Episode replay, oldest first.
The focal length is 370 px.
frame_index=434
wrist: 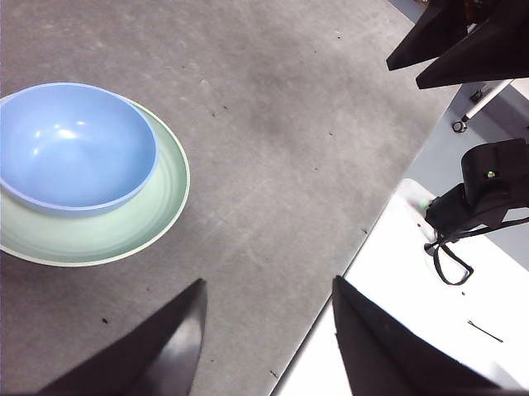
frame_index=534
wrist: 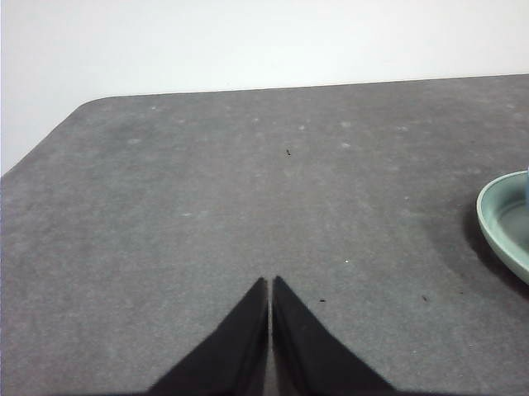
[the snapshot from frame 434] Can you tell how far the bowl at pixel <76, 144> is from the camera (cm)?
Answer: 35.1 cm.
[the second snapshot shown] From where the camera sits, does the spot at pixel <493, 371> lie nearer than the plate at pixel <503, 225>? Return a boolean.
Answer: True
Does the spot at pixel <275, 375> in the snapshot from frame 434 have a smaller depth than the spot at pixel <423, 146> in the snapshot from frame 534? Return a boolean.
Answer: True
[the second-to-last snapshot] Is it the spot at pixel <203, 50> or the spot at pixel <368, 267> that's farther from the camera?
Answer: The spot at pixel <203, 50>.
